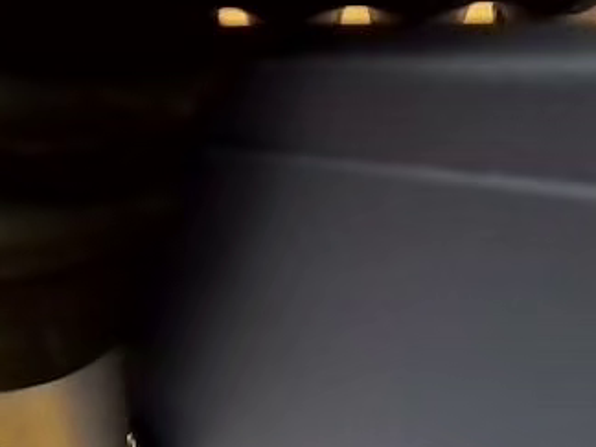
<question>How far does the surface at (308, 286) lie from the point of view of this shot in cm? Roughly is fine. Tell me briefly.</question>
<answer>It's about 9 cm away.</answer>
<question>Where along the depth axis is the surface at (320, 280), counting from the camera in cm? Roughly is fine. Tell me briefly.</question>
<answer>Its depth is about 9 cm.</answer>
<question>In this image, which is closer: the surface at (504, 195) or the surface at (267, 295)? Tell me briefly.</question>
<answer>It looks like the surface at (504, 195) is nearer.</answer>
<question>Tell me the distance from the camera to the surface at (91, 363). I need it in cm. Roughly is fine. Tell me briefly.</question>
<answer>It's roughly 10 cm from the lens.</answer>
